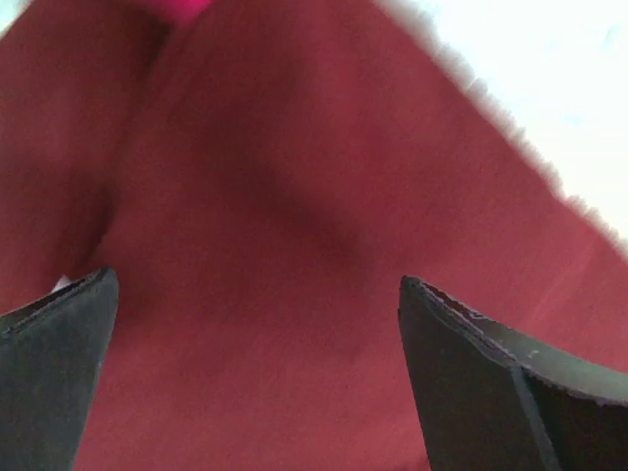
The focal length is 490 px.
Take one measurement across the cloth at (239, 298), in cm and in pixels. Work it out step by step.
Actual span ≈ 18.4 cm
Endpoints: (81, 452), (456, 88)
Apparent span = √((456 - 81)² + (452 - 88)²) = 523 px
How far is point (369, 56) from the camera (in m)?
0.151
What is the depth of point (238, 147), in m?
0.148
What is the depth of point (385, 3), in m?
0.148
